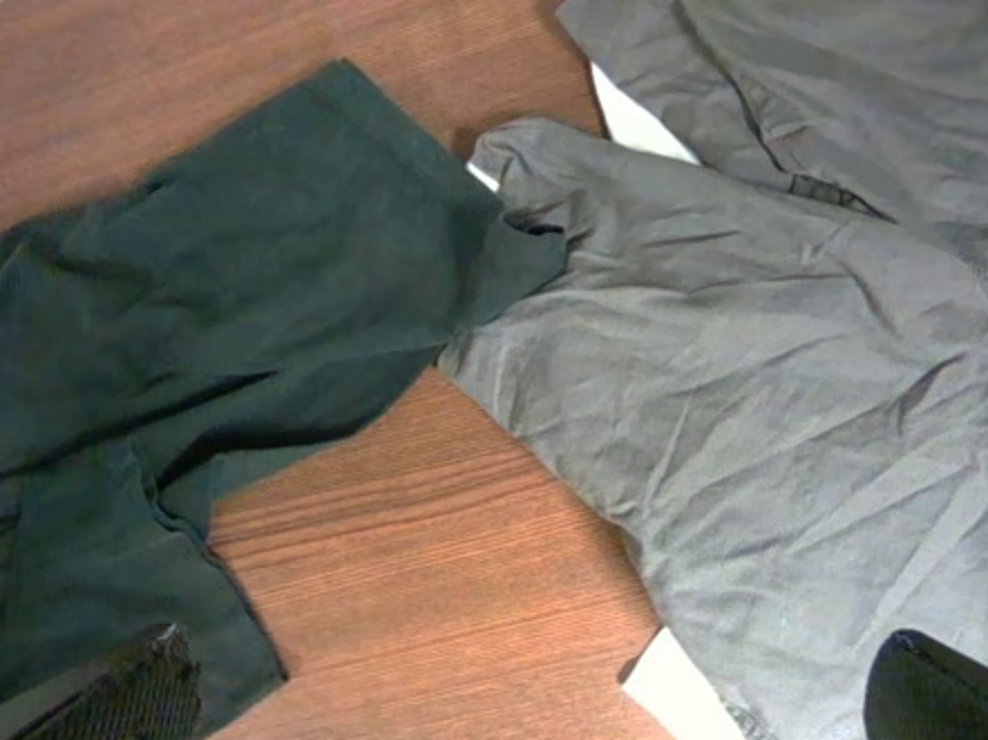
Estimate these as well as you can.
| lateral correction for the grey garment at pixel <875, 403> | Right. |
| forward fingertip travel left to the grey garment at pixel <875, 403> | 27 cm. |
